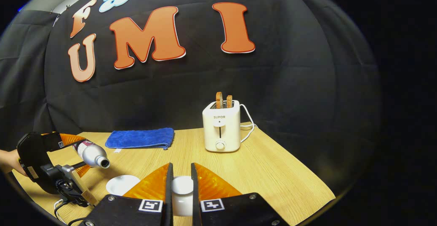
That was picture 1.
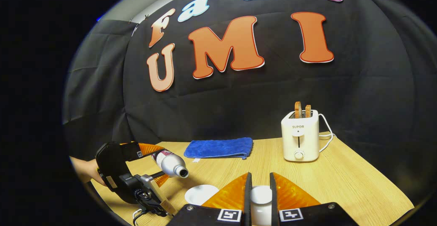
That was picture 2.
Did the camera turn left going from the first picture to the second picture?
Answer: Yes
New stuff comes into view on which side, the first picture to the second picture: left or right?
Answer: Left
